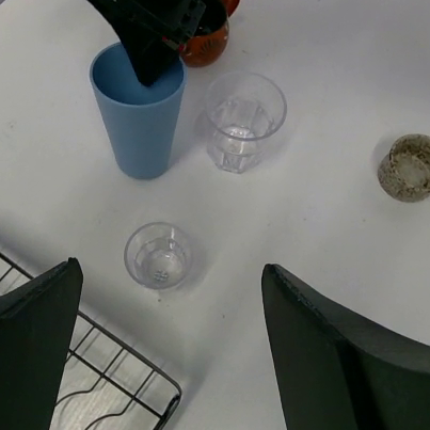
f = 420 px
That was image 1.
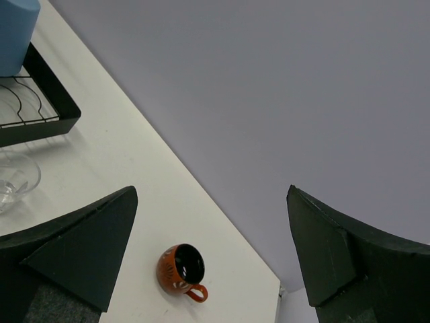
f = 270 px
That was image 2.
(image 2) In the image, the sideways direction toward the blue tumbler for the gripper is left.
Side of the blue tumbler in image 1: left.
